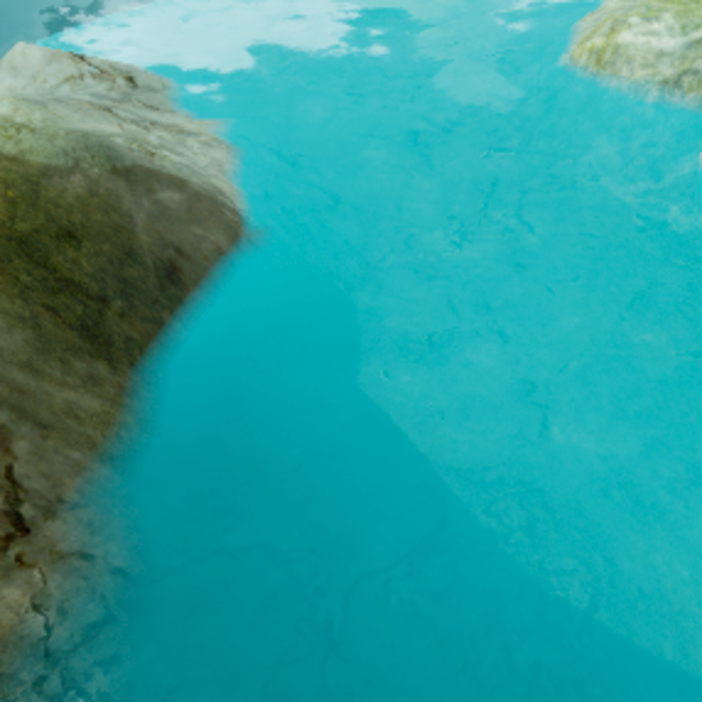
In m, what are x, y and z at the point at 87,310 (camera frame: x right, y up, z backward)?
(-1.88, 0.35, -5.98)

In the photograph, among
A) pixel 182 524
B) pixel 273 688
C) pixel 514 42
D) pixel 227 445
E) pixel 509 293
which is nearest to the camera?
pixel 273 688

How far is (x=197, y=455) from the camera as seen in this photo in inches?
236

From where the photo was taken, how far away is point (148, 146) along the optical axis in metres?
7.17

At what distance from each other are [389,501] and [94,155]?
3.57 m

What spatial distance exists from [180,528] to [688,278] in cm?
452

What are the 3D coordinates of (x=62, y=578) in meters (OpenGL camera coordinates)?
(-1.60, -1.21, -5.05)

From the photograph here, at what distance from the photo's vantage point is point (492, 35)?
1020 cm

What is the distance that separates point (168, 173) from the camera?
22.7 ft

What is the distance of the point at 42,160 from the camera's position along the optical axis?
6218 millimetres

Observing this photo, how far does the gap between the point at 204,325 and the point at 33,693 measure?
2.78 m

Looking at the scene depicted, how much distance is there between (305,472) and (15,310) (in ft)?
7.43

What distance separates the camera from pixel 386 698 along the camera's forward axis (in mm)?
4679

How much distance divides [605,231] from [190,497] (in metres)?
4.34

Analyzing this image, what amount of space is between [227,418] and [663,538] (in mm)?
3201

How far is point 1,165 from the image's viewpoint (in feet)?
20.0

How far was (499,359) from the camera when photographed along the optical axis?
21.0 feet

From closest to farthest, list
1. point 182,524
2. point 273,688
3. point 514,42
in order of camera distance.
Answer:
point 273,688 < point 182,524 < point 514,42

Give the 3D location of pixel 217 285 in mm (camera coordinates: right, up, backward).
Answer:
(-1100, 600, -6803)

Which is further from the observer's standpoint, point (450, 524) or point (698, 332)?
point (698, 332)

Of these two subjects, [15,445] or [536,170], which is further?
[536,170]

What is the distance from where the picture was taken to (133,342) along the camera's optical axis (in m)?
6.18

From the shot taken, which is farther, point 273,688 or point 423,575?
point 423,575
